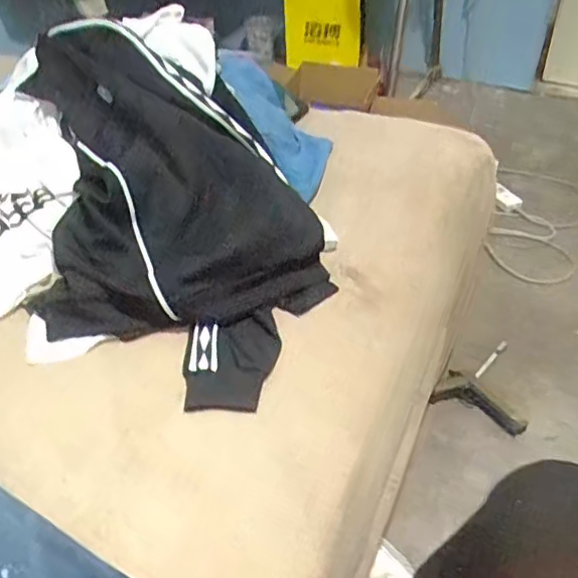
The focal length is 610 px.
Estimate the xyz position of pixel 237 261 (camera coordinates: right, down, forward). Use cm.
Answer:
(-6.8, -3.6, 80.6)

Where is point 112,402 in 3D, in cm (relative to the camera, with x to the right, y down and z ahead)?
(-19.8, 12.7, 69.1)

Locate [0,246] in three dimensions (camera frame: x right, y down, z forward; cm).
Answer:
(-37.8, -5.6, 82.0)

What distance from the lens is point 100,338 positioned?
2.431 feet

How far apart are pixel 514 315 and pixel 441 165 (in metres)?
0.382

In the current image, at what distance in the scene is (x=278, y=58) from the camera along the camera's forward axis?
1.839 m

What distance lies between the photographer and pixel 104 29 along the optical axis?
0.848 meters

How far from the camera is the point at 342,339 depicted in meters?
0.758

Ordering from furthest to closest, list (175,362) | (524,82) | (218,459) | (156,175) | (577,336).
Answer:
(524,82)
(577,336)
(156,175)
(175,362)
(218,459)

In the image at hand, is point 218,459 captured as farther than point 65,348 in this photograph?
No

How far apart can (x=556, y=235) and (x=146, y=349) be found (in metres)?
0.879

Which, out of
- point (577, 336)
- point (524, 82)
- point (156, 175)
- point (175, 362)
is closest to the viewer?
point (175, 362)

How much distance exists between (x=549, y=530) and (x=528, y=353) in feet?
2.068

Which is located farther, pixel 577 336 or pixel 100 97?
pixel 577 336

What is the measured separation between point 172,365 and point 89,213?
0.229 metres

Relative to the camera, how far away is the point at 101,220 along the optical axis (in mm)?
783

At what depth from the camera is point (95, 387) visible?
27.80 inches

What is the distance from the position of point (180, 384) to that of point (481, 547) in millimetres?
355

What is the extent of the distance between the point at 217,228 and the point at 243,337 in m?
0.166

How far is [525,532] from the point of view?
1.705ft

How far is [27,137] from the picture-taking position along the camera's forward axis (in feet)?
2.970

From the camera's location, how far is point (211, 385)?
688mm

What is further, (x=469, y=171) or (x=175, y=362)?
(x=469, y=171)
